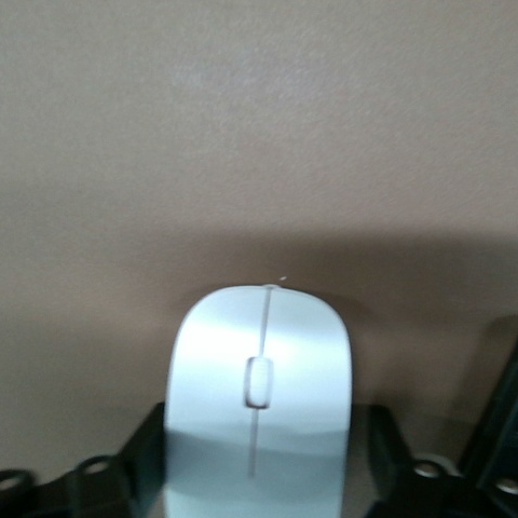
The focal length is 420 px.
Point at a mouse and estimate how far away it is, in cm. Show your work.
Position in the image: (259, 398)
Edge pixels: (166, 401), (351, 401)
Size in the image = 351 - 166 = 185 px
Actual size ≈ 6.0 cm
Depth = focal length · actual size / size in the image = 420 · 6.0 / 185 = 13.6 cm
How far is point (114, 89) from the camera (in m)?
0.134
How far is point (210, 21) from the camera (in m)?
0.128
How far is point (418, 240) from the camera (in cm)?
13.8
